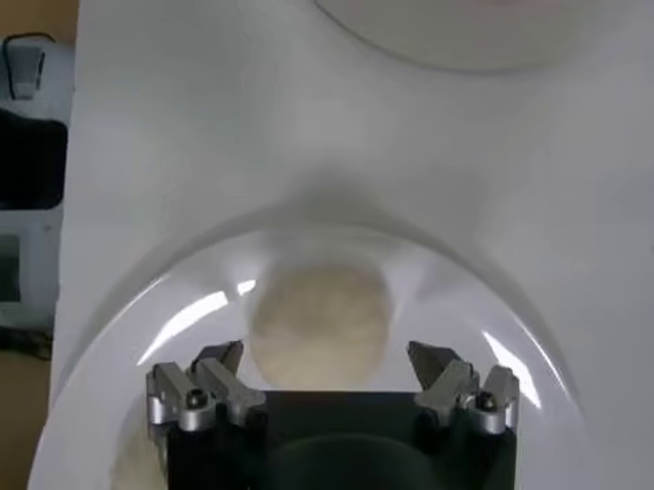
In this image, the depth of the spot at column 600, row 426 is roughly 28.9 cm.
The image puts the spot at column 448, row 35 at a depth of 32.1 cm.
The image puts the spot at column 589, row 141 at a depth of 32.1 cm.
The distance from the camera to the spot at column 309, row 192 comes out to 29.7 cm.
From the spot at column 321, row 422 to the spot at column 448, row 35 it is 28.5 cm.
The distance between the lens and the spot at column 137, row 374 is 25.0 cm.
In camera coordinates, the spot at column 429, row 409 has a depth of 15.5 cm.
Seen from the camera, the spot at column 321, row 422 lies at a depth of 15.1 cm.
